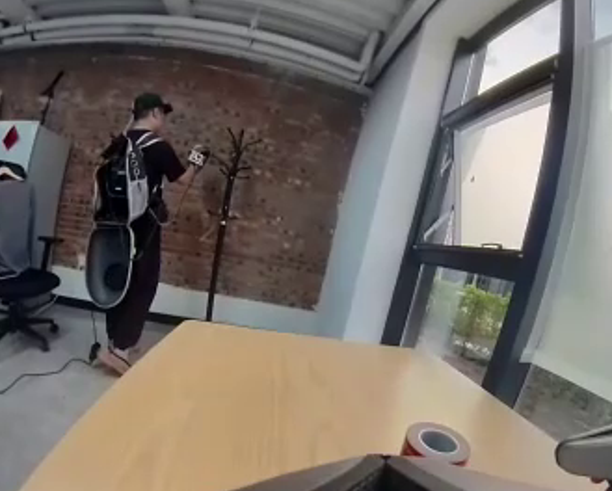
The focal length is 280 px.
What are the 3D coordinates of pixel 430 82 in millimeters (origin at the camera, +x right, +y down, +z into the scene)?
(713, -1068, 1620)

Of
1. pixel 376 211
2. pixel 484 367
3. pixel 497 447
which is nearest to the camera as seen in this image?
pixel 497 447

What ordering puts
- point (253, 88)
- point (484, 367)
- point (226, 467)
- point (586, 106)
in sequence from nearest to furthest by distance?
point (226, 467), point (586, 106), point (484, 367), point (253, 88)

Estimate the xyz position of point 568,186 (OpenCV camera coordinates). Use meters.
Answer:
(0.797, -0.241, 0.663)

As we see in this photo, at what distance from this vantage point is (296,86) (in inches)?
105.58

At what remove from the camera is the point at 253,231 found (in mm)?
2666

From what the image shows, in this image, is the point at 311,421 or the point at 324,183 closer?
the point at 311,421

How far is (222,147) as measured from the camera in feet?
8.617

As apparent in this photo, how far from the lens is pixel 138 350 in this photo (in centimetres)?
191.4

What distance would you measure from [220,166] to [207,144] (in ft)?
0.792

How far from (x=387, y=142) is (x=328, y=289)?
1.262 meters

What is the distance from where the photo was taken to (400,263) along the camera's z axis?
1625mm

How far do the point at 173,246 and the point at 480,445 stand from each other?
2.759m

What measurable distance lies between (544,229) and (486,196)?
63.9 centimetres

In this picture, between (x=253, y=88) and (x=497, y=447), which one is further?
(x=253, y=88)

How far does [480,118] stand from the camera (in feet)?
4.290

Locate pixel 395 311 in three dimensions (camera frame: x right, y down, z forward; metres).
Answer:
(0.535, 0.393, 1.612)

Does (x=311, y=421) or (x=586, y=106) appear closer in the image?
(x=311, y=421)

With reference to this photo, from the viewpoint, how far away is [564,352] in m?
0.564

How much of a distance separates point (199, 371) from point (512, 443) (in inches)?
18.63

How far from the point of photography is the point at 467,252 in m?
1.090

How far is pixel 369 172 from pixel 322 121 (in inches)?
40.82

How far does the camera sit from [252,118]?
104.13 inches
